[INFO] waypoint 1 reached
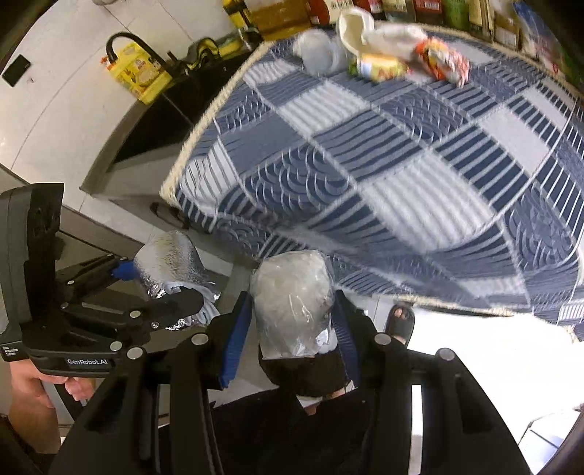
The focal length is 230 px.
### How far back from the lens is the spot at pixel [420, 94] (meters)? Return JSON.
{"answer_m": 0.161}

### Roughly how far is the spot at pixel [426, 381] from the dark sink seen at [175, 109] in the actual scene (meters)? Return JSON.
{"answer_m": 0.835}

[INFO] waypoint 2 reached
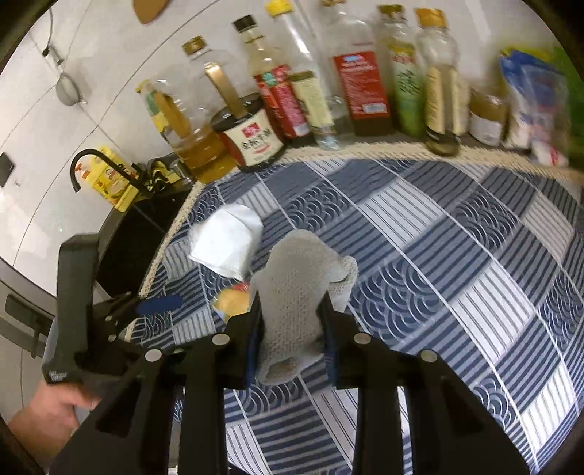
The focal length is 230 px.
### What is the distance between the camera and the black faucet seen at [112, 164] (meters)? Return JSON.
{"answer_m": 0.504}

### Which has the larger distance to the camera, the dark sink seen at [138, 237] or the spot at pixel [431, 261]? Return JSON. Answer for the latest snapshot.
{"answer": "dark sink seen at [138, 237]"}

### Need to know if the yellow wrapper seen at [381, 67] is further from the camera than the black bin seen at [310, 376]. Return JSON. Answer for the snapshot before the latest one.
{"answer": false}

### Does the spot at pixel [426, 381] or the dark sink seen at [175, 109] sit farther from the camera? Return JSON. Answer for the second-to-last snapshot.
{"answer": "dark sink seen at [175, 109]"}

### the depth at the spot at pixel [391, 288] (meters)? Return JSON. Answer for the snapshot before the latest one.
{"answer_m": 0.348}

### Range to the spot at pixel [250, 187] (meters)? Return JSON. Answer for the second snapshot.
{"answer_m": 0.358}

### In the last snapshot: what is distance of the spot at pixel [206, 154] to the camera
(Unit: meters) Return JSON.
{"answer_m": 0.381}

